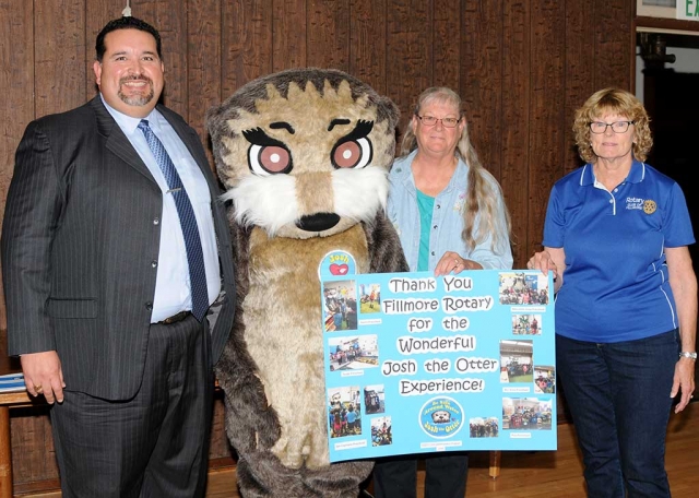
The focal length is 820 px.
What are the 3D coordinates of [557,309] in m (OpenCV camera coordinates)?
(0.65, 0.19, 2.57)

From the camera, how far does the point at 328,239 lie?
246cm

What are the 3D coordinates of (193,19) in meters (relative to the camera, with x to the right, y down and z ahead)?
(-0.62, -0.92, 3.29)

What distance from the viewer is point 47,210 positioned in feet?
6.84

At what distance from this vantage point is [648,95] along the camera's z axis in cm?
552

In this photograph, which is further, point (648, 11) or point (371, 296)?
point (648, 11)

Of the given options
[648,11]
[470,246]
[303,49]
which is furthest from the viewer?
[648,11]

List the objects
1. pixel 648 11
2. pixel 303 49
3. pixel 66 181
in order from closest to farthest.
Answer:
1. pixel 66 181
2. pixel 303 49
3. pixel 648 11

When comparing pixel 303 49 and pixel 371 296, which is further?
pixel 303 49

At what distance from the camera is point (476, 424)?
2.50 metres

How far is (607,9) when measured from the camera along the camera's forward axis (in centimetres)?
412

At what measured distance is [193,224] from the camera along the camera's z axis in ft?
7.47

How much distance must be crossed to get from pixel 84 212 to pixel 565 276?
56.8 inches

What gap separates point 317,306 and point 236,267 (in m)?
0.28

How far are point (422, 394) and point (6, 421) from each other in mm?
1409

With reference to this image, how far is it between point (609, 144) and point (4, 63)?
218cm

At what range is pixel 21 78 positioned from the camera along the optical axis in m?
3.08

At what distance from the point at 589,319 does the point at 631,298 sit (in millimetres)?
138

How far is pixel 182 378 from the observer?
2.30 metres

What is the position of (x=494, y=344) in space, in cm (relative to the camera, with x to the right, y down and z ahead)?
(44, 29, 248)

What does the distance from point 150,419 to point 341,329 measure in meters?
0.59

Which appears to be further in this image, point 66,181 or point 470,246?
point 470,246

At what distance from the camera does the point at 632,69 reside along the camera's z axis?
4.23m
